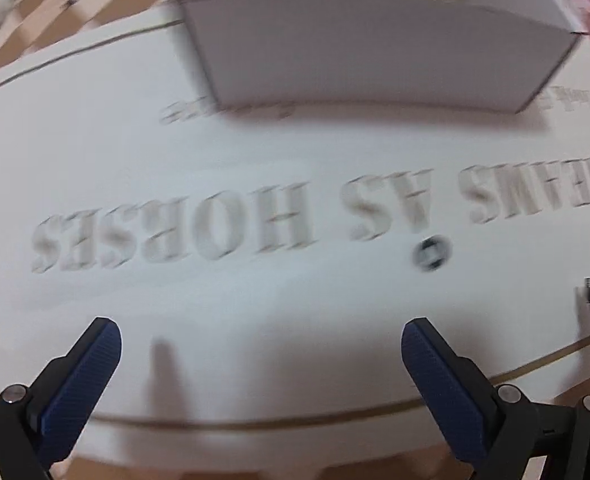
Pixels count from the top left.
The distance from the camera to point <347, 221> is 0.149 m.
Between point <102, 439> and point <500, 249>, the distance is 0.208 m.
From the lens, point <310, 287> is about 0.142 m away.
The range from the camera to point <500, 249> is 0.145 m.
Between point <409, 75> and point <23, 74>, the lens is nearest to point <409, 75>.
